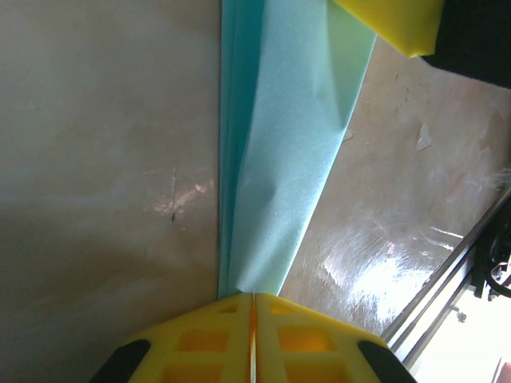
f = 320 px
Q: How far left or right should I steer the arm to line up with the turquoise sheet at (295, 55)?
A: 1.1 cm to the right
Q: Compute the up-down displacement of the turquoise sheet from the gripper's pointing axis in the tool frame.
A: 6.9 cm up
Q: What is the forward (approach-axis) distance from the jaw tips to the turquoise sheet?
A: 2.0 cm
